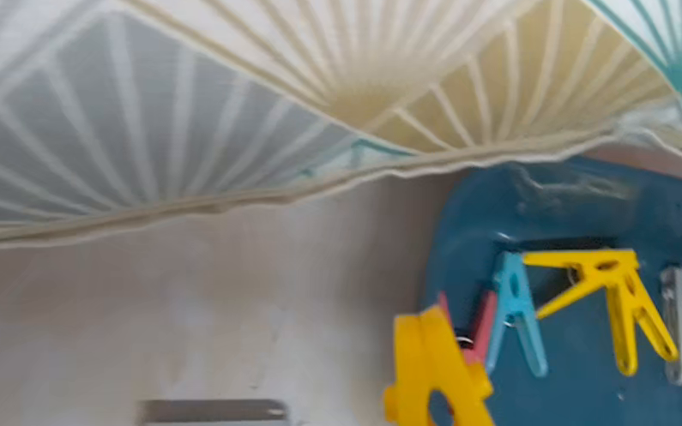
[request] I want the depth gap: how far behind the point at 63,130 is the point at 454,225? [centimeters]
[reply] Estimated 6.8 centimetres.
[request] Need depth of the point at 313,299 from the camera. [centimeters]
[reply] Somewhere near 26.6 centimetres.
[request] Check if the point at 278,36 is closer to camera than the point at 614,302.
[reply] Yes
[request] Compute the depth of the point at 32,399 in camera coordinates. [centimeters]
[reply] Around 24.0 centimetres.
